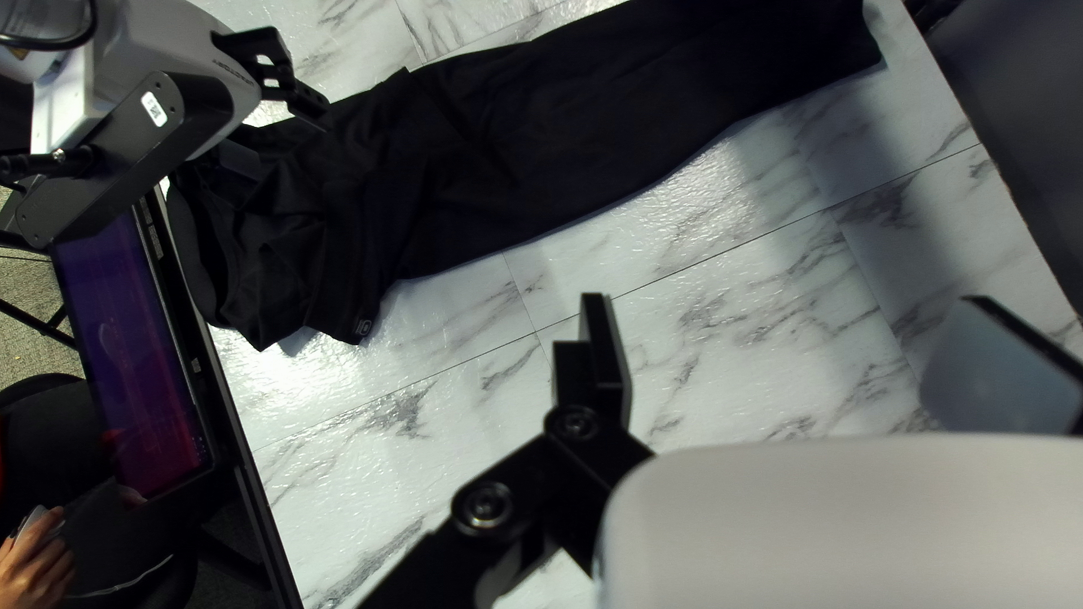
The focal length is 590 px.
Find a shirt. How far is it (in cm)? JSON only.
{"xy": [541, 146], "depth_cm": 58.8}
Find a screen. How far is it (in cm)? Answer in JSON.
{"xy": [135, 349], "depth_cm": 63.0}
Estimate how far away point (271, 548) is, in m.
0.576
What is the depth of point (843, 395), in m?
0.550
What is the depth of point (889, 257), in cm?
56.1
